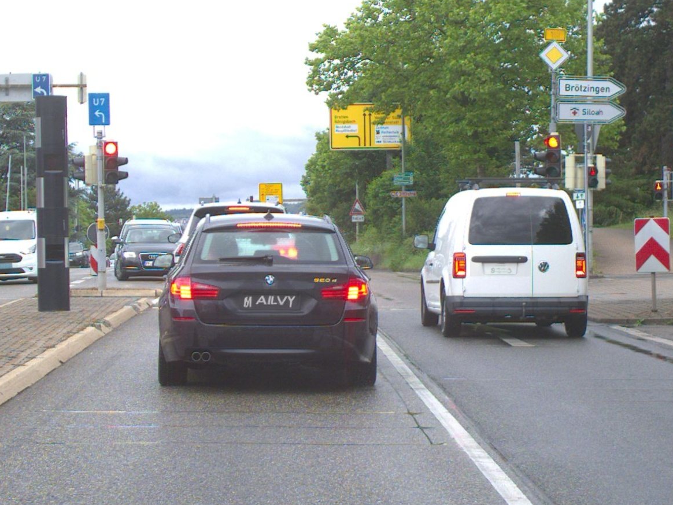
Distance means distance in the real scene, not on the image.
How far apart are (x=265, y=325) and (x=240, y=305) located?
264 millimetres

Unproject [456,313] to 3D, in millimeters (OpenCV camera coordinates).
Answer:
(1492, 749, 24639)

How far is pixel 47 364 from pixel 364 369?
3008 mm

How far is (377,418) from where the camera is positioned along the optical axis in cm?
1448

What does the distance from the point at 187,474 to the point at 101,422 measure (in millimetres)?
2902

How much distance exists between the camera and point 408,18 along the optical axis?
230 feet

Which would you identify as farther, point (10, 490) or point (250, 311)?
point (250, 311)

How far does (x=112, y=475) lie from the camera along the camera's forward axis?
36.6 ft

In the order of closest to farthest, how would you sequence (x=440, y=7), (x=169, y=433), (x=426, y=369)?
(x=169, y=433)
(x=426, y=369)
(x=440, y=7)

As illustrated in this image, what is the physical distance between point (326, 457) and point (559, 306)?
11.4 metres

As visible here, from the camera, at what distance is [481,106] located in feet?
237

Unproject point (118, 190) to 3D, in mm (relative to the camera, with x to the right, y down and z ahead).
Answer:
(-4142, -1185, 37696)

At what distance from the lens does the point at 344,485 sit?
11.0m

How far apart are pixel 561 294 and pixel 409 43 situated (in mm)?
50880

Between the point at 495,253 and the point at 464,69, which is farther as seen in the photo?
the point at 464,69

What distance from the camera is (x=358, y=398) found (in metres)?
16.1

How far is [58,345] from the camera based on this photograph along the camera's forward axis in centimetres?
2018

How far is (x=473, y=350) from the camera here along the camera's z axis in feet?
70.4

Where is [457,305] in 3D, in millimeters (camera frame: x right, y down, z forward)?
(1491, 646, 24422)

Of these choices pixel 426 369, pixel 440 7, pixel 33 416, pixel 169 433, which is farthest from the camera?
pixel 440 7

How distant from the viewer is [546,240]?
76.3 ft

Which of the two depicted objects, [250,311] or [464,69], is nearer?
[250,311]

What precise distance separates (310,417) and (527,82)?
56.4m
